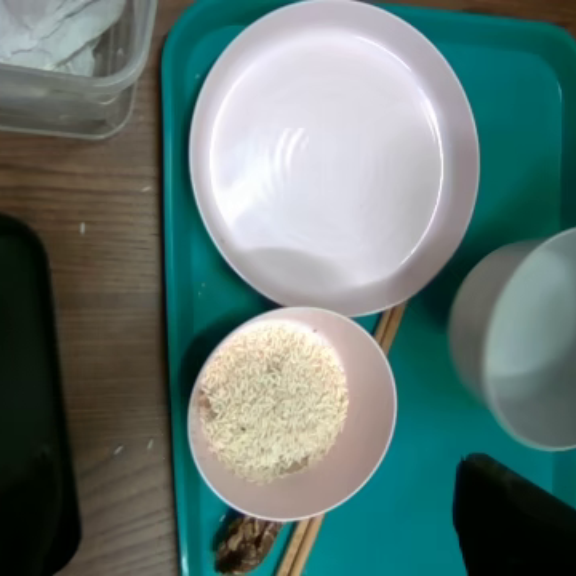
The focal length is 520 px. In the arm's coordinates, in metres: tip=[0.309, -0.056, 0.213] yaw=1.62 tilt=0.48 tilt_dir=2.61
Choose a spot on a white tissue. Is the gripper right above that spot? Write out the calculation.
White tissue: at (24, 32)
Where the gripper would land: (152, 324)
Gap right in the image ≈ -0.063 m
Gap up in the image ≈ 0.145 m
Image right, in the arm's axes = (cos(yaw), sin(yaw)) = (cos(1.62), sin(1.62)) = (-0.049, 0.999)
Image up, in the arm's axes = (-sin(yaw), cos(yaw)) = (-0.999, -0.049)
Move = gap right * image right + gap up * image up = -0.063 * (-0.049, 0.999) + 0.145 * (-0.999, -0.049) = (-0.142, -0.070) m
New position = tip + move = (0.309, -0.056) + (-0.142, -0.070) = (0.167, -0.126) m
Distance to move = sqrt((-0.142)^2 + (-0.070)^2) = 0.158 m
Lined up (within 0.02 m)? 0.158 >= 0.02, so no
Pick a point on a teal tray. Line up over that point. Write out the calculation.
Teal tray: at (519, 61)
Where the gripper would land: (152, 324)
Gap right in the image ≈ 0.250 m
Gap up in the image ≈ 0.179 m
Image right, in the arm's axes = (cos(yaw), sin(yaw)) = (cos(1.62), sin(1.62)) = (-0.049, 0.999)
Image up, in the arm's axes = (-sin(yaw), cos(yaw)) = (-0.999, -0.049)
Move = gap right * image right + gap up * image up = 0.250 * (-0.049, 0.999) + 0.179 * (-0.999, -0.049) = (-0.191, 0.241) m
New position = tip + move = (0.309, -0.056) + (-0.191, 0.241) = (0.118, 0.185) m
Distance to move = sqrt((-0.191)^2 + 0.241^2) = 0.308 m
Already lined up (within 0.02 m)? 0.308 >= 0.02, so no
